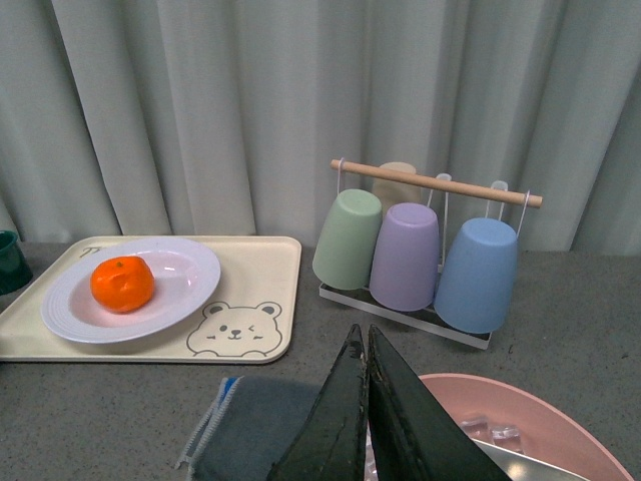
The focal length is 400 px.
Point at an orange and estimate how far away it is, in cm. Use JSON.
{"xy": [123, 284], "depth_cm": 50.4}
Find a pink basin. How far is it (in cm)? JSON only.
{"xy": [521, 422], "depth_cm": 30.5}
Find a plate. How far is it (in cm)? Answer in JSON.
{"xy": [185, 276], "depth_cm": 59.1}
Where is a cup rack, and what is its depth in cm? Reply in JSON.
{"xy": [449, 184], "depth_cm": 47.9}
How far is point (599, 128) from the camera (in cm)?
56.0
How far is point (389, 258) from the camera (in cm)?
43.5
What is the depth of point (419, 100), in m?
0.551
